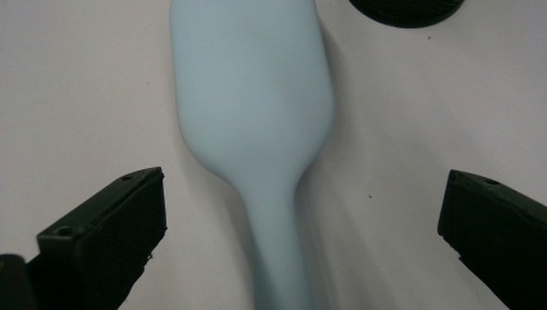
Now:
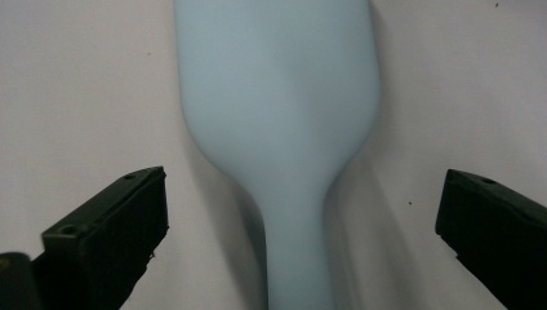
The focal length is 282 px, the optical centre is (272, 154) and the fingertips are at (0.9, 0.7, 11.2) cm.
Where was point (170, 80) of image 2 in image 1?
[167, 103]
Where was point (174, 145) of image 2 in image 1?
[171, 156]
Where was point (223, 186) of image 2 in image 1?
[212, 187]
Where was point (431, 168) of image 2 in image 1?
[389, 166]
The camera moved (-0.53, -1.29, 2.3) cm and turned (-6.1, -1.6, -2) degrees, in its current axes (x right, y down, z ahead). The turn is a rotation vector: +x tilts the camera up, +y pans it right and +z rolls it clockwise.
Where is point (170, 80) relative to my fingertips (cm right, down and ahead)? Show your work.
In image 1: (167, 103)
Lens distortion: small
Without the rotation = (167, 103) rotated by (6.1, 1.6, 2) degrees = (176, 68)
Shift in y = 68 - 80 = -12 px
Pixels from centre = 68 - 154 = -86 px
Depth = (focal length × move down - pixels from centre × move ahead) / shift = (282 × (-1.29) - (-86) × 2.3) / (-12) = (-363.78 - (-197.8)) / (-12) = -165.98 / (-12) = 13.8 cm
Right of the camera = (x - centre x) × depth / focal length = (170 - 272) × 13.8 / 282 = -5.0 cm
Down from the camera = (y - centre y) × depth / focal length = (80 - 154) × 13.8 / 282 = -3.6 cm
From the fingertips = (right, down, depth) - fingertips = (-5.0, -3.6, 13.8) - (0.9, 0.7, 11.2) = (-5.9, -4.3, 2.6) cm
Would the fingertips close on that exact spot? no
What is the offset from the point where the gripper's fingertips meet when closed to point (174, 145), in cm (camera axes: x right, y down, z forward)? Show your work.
In image 1: (171, 156)
Lens distortion: small
Without the rotation = (171, 156) rotated by (6.1, 1.6, 2) degrees = (180, 123)
Shift in y = 123 - 145 = -22 px
Pixels from centre = 123 - 154 = -31 px
Depth = (focal length × move down - pixels from centre × move ahead) / shift = (282 × (-1.29) - (-31) × 2.3) / (-22) = (-363.78 - (-71.3)) / (-22) = -292.48 / (-22) = 13.3 cm
Right of the camera = (x - centre x) × depth / focal length = (174 - 272) × 13.3 / 282 = -4.6 cm
Down from the camera = (y - centre y) × depth / focal length = (145 - 154) × 13.3 / 282 = -0.4 cm
From the fingertips = (right, down, depth) - fingertips = (-4.6, -0.4, 13.3) - (0.9, 0.7, 11.2) = (-5.5, -1.1, 2.1) cm
Would the fingertips close on that exact spot? no
